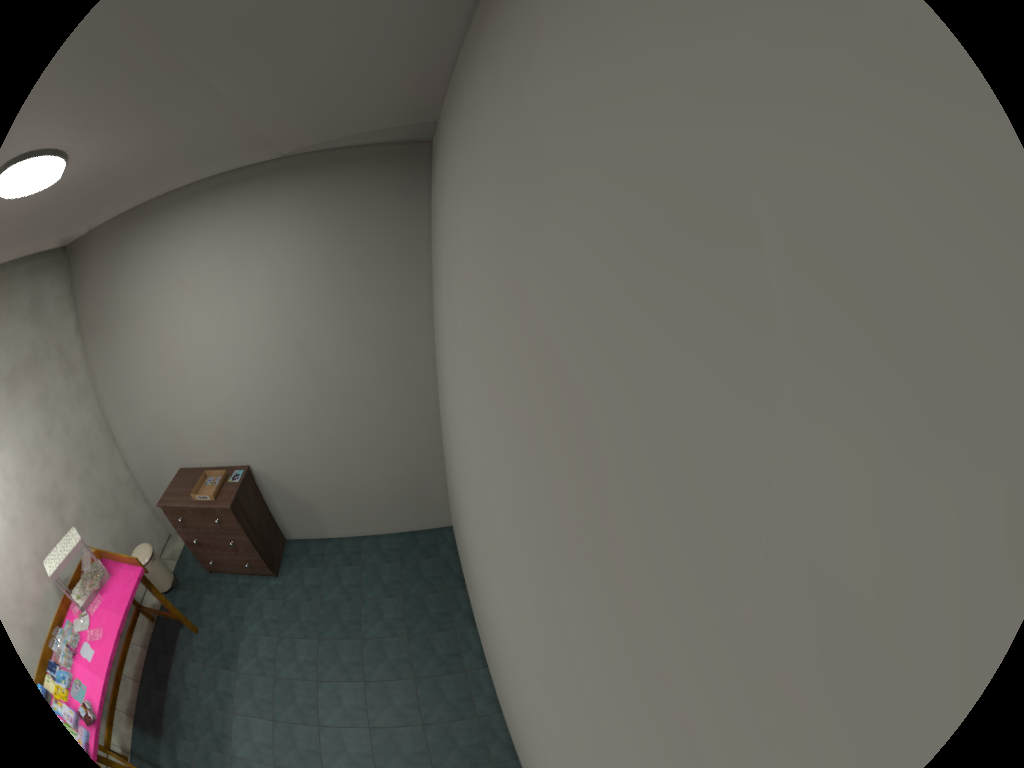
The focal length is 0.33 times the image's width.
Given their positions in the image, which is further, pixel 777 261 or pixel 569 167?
pixel 569 167

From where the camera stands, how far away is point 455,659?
1.50 m

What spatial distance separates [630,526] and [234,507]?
2310 millimetres

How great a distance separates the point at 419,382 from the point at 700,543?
1912 millimetres

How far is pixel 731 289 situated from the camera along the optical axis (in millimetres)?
98

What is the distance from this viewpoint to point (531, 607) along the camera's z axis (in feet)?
1.32

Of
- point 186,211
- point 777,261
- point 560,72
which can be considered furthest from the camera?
point 186,211

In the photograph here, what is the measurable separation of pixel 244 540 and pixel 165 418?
1.01 meters

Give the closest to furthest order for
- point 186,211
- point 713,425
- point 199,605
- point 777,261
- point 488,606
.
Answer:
point 777,261, point 713,425, point 488,606, point 186,211, point 199,605

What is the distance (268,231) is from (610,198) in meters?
1.88

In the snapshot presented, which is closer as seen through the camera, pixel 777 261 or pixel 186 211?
pixel 777 261

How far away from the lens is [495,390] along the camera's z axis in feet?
1.55

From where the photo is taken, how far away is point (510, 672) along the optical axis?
2.257 feet

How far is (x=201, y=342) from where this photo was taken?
4.573 ft

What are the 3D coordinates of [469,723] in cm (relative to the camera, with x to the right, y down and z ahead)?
(-22.2, 177.5, 113.0)

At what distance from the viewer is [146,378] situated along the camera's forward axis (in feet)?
4.27

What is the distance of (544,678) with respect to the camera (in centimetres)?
37.2

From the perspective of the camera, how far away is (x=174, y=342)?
1.32 meters

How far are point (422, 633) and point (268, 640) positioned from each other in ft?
3.50

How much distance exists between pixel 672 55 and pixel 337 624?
2538mm

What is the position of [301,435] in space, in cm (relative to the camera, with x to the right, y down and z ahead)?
(-132.0, 32.3, 183.3)

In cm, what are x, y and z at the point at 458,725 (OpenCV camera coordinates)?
(-27.9, 178.1, 111.3)

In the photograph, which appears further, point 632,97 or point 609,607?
point 609,607
